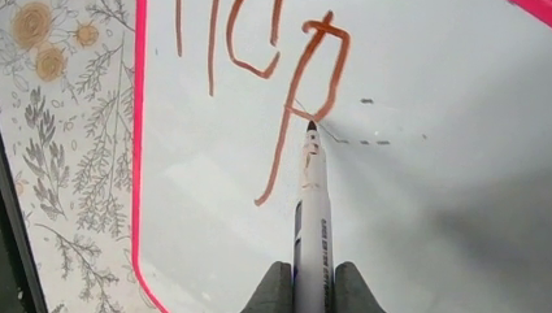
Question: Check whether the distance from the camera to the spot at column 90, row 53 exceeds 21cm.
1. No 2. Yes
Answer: 2

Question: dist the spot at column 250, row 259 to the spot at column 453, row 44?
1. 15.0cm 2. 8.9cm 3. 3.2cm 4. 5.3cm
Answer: 1

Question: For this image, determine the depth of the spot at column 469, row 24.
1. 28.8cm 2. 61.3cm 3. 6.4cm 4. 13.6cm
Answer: 4

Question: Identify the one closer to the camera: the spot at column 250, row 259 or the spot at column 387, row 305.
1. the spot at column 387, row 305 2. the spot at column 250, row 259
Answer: 1

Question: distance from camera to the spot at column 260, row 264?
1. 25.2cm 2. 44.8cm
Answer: 1

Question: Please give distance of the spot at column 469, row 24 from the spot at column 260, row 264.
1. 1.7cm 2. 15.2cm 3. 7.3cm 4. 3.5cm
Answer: 2

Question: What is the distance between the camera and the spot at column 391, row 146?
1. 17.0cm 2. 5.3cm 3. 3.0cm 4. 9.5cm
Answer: 1

